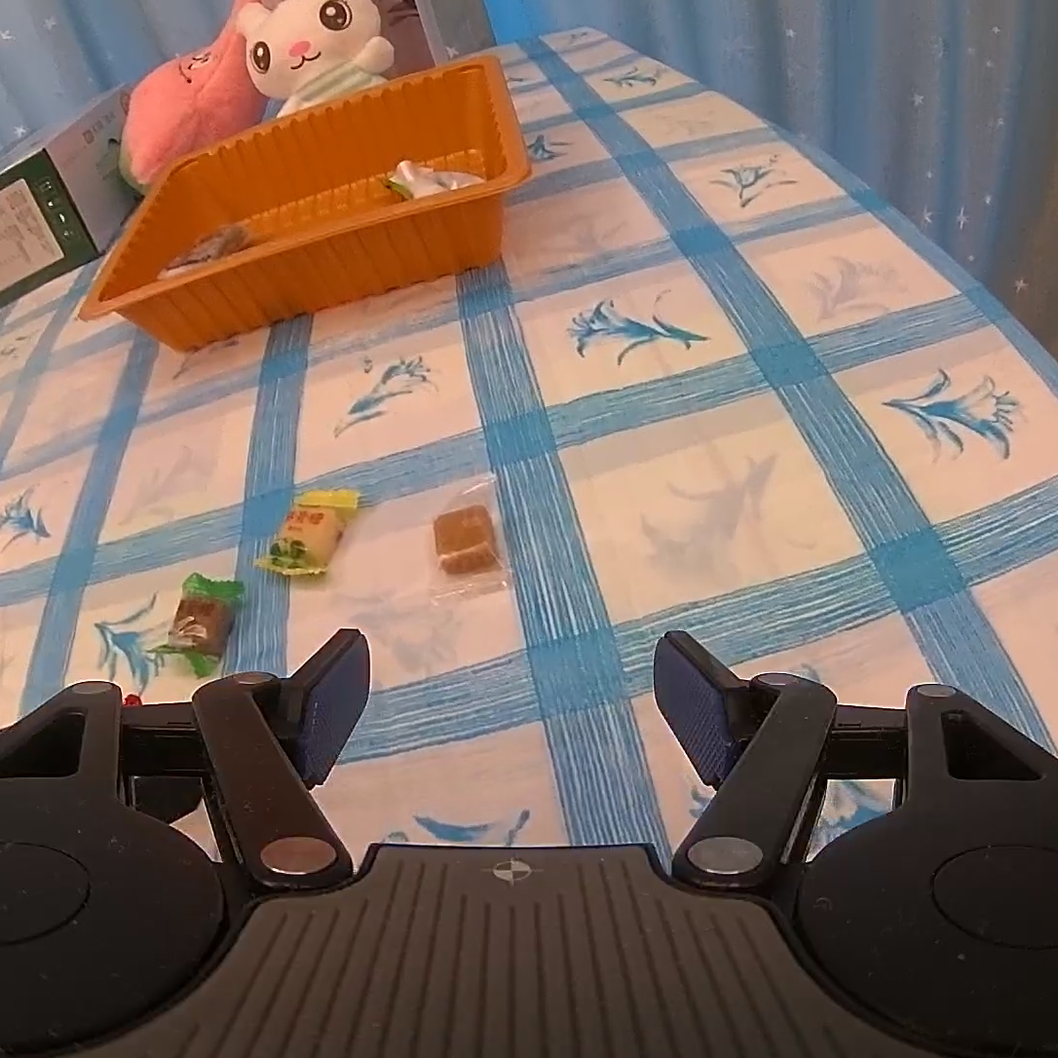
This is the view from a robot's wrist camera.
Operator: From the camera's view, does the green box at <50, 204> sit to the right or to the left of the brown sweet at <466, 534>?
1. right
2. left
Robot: 2
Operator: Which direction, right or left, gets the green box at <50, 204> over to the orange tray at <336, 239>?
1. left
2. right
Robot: 2
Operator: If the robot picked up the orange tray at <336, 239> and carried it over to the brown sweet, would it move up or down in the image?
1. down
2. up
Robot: 1
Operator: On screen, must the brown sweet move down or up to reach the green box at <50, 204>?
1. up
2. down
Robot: 1
